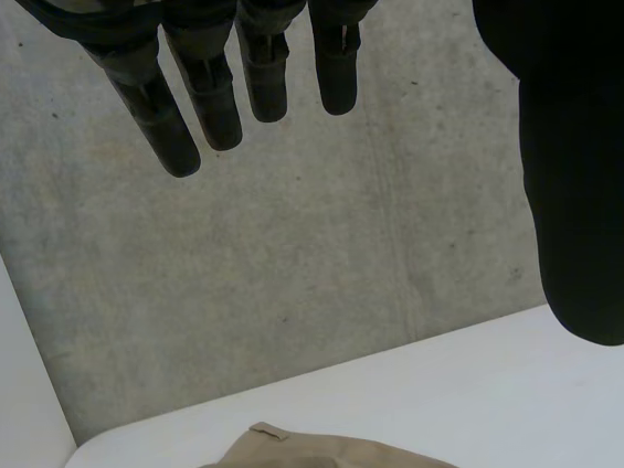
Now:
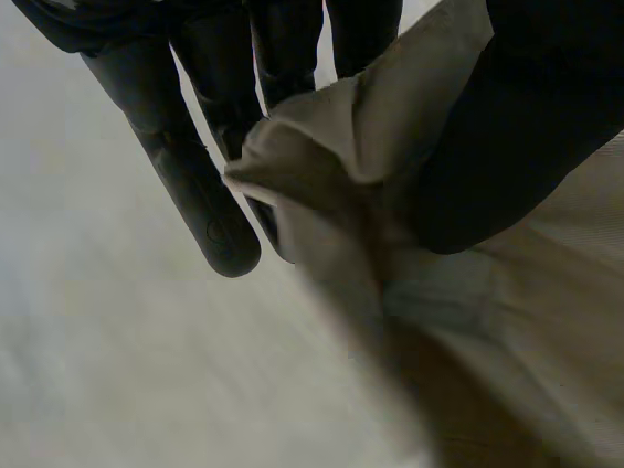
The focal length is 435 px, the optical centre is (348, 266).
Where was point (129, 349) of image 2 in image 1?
[177, 238]
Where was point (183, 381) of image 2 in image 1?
[218, 273]
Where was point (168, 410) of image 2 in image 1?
[202, 294]
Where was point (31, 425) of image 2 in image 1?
[87, 286]
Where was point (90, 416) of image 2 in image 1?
[136, 288]
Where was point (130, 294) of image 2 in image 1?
[184, 191]
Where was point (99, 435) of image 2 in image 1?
[143, 304]
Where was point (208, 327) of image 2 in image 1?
[246, 232]
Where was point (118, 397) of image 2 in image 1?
[162, 277]
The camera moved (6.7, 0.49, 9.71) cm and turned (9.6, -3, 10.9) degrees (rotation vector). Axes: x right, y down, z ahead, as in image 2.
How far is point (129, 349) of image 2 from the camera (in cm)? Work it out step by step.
Match in image 1: (177, 238)
Lens distortion: small
With the camera's turn undone = (177, 238) rotated by (-9.6, 3, -10.9) degrees = (206, 341)
Disparity in x = 206 - 129 = 77 px
Pixels from centre = 206 - 348 = -142 px
Depth = (focal length · move right - pixels from centre · move ahead) / disparity = (435 · 6.7 - (-142) · 9.71) / 77 = (2914.5 - (-1378.82)) / 77 = 4293.32 / 77 = 55.8 cm
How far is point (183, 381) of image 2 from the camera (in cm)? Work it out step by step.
Match in image 1: (218, 273)
Lens distortion: small
With the camera's turn undone = (218, 273) rotated by (-9.6, 3, -10.9) degrees = (251, 368)
Disparity in x = 251 - 183 = 68 px
Pixels from centre = 251 - 348 = -97 px
Depth = (focal length · move right - pixels from centre · move ahead) / disparity = (435 · 6.7 - (-97) · 9.71) / 68 = (2914.5 - (-941.87)) / 68 = 3856.37 / 68 = 56.7 cm
